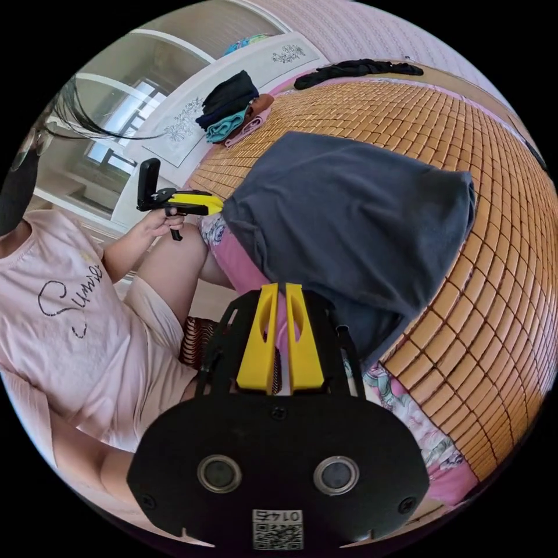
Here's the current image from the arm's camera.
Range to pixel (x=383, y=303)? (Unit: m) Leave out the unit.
0.156
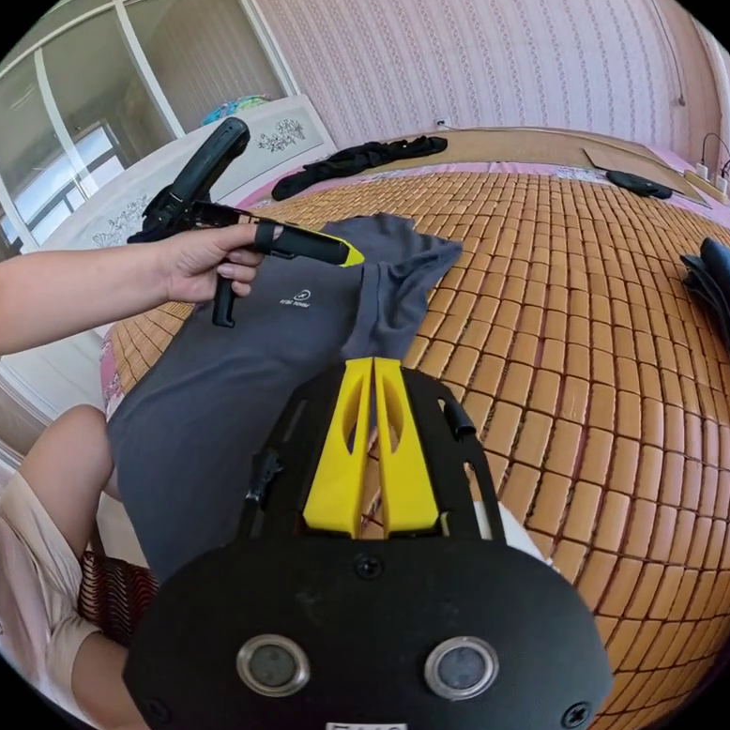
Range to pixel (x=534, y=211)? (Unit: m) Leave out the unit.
0.345
